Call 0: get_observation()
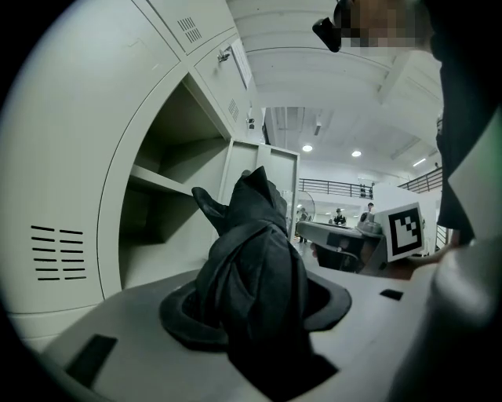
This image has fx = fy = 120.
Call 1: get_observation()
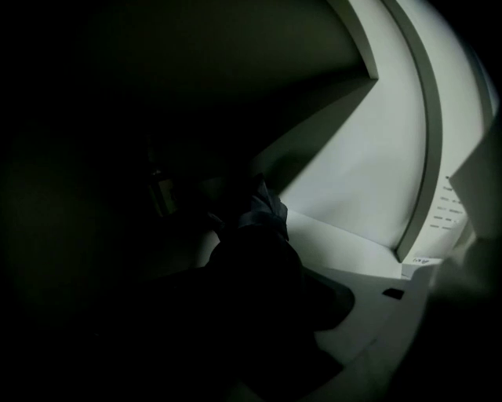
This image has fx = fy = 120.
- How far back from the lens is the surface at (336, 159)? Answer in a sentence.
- The distance between the lens and the surface at (336, 159) is 0.128 m.
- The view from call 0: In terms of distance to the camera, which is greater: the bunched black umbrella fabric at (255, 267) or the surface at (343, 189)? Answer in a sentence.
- Seen from the camera, of the bunched black umbrella fabric at (255, 267) and the surface at (343, 189) the further one is the surface at (343, 189).
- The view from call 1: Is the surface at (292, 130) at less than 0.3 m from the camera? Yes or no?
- yes
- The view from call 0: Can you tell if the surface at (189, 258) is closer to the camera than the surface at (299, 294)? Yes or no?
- no
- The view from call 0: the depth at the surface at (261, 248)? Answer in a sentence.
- The surface at (261, 248) has a depth from the camera of 0.078 m.
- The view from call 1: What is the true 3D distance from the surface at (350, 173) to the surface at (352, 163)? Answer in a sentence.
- A string stretched from the surface at (350, 173) to the surface at (352, 163) would measure 0.012 m.
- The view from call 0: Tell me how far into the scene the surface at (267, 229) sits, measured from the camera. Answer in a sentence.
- From the lens, the surface at (267, 229) is about 0.090 m away.
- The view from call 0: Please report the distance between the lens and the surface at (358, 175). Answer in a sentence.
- The depth at the surface at (358, 175) is 4.582 m.
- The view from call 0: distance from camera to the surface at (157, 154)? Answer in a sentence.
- The surface at (157, 154) sits 0.464 m from the camera.
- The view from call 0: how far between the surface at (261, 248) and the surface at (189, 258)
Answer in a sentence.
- The real-world distance between the surface at (261, 248) and the surface at (189, 258) is approximately 0.393 m.
